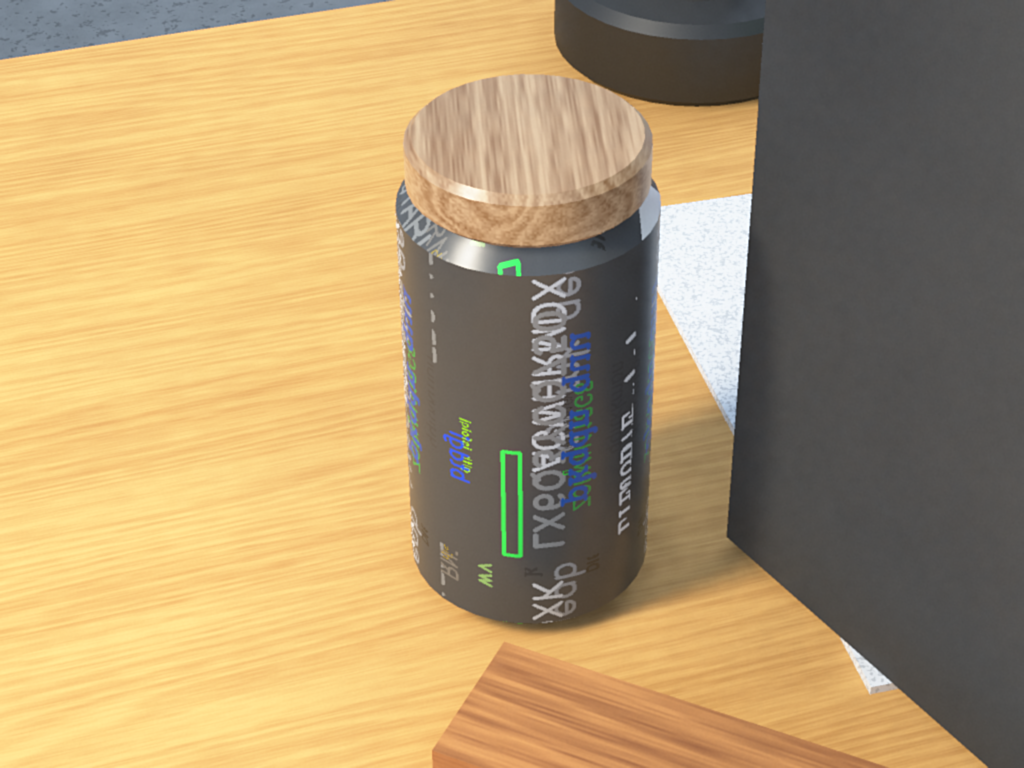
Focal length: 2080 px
> Need depth of point column 885, row 504 from the camera.
Close to 20.7 in.
> Need depth of point column 575, row 188 from the camera.
Close to 19.3 in.
> Need depth of the jar @ column 528, row 343 from the camera.
Close to 20.0 in.
> Need depth of point column 468, row 342 from the camera.
Close to 20.2 in.
> Need depth of point column 74, row 698 from the camera.
Close to 21.8 in.
